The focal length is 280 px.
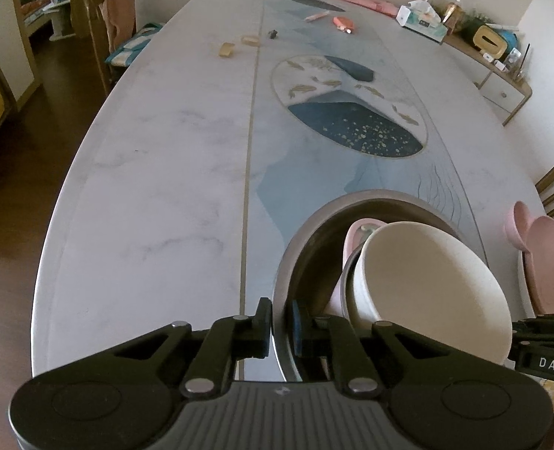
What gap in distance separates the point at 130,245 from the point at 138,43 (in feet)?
3.082

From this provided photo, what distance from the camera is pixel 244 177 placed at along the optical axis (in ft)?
0.846

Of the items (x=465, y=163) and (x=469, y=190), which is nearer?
(x=469, y=190)

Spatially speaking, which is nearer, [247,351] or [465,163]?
[247,351]

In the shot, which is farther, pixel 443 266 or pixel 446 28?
pixel 446 28

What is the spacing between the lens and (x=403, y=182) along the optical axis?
0.298m

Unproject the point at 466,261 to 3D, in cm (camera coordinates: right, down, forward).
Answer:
(12.0, 2.2, 14.5)

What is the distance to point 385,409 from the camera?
0.048 meters

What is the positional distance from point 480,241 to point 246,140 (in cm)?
31.0

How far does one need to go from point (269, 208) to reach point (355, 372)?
195 millimetres

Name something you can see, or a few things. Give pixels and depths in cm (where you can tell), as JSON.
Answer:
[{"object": "long marble table", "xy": [154, 197], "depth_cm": 23.1}, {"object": "tissue box", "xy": [422, 21], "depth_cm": 63.3}, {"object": "pink mouse-eared plate", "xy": [548, 264]}, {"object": "cream bowl", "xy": [433, 282]}, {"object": "pink bowl", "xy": [355, 231]}, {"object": "steel bowl", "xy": [303, 249], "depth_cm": 15.7}]

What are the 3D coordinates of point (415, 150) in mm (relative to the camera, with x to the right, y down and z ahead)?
(186, -103, 334)

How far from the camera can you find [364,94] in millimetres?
374

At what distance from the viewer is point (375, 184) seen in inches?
11.25

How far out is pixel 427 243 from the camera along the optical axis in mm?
148

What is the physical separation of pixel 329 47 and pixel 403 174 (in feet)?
1.014

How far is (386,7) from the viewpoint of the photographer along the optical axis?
0.708 metres

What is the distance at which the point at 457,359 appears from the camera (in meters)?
0.059
